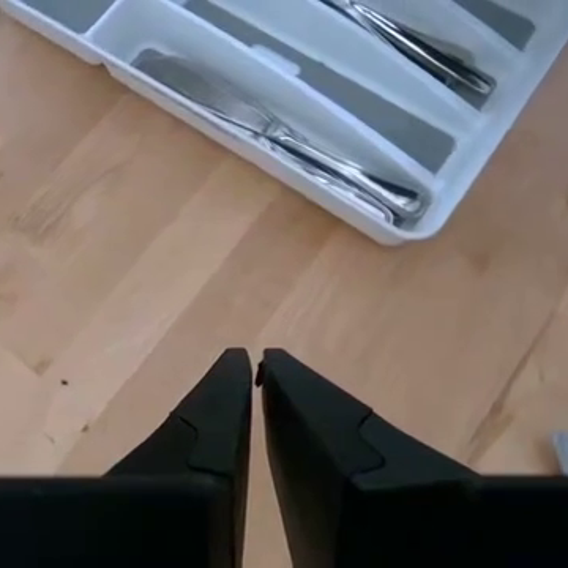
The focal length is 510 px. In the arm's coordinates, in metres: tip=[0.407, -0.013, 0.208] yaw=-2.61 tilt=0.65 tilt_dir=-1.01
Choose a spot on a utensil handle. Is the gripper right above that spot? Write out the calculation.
Utensil handle: pixel (403, 199)
Spot straight below the gripper: (237, 424)
Gap right in the image: about 0.110 m
Gap up in the image: about 0.140 m
Image right, in the arm's axes = (cos(yaw), sin(yaw)) = (cos(-2.61), sin(-2.61)) = (-0.862, -0.507)
Image up, in the arm's axes = (-sin(yaw), cos(yaw)) = (0.507, -0.862)
Move = gap right * image right + gap up * image up = 0.110 * (-0.862, -0.507) + 0.140 * (0.507, -0.862) = (-0.024, -0.176) m
New position = tip + move = (0.407, -0.013) + (-0.024, -0.176) = (0.383, -0.189) m
Length of the move = sqrt((-0.024)^2 + (-0.176)^2) = 0.178 m
Lined up (within 0.02 m)? 0.178 >= 0.02, so no
